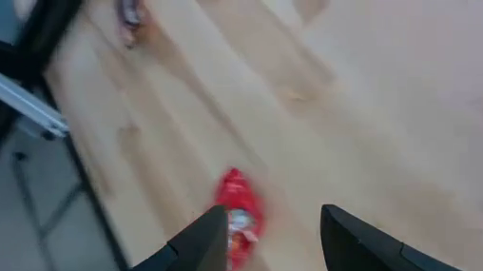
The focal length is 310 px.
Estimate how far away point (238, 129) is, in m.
0.27
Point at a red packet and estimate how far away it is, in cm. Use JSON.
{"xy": [237, 196], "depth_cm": 24.9}
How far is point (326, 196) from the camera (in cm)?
22.6
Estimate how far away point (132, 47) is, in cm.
34.3
